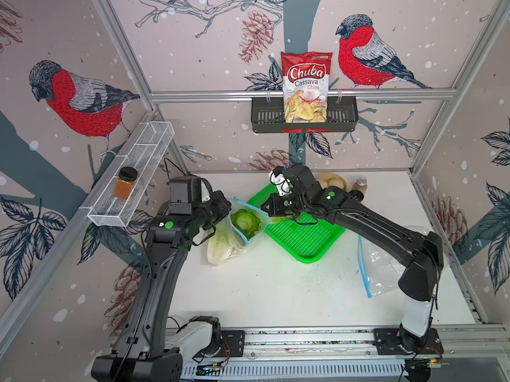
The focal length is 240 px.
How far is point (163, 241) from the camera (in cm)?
45.1
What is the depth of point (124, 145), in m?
0.821
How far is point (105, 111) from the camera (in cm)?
75.8
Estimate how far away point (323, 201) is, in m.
0.562
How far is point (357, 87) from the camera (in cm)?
96.8
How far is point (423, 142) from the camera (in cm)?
115.0
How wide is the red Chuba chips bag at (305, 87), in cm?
16.8
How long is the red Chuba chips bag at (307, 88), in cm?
24.5
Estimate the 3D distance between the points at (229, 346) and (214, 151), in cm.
83.9
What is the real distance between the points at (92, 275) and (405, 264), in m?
0.836
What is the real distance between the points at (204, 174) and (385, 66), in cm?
96.0
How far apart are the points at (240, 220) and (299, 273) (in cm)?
30.0
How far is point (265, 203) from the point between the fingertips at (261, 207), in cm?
3.2
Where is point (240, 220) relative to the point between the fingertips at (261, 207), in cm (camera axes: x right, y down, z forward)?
-7.8, 4.7, 6.1
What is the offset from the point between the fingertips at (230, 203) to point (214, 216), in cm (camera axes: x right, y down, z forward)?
-1.4, 2.7, -12.1
